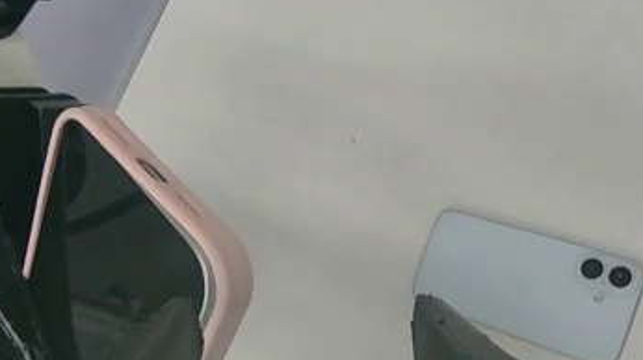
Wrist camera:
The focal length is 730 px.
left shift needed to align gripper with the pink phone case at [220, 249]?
yes

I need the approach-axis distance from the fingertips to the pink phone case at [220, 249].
That'd be 2.1 centimetres.

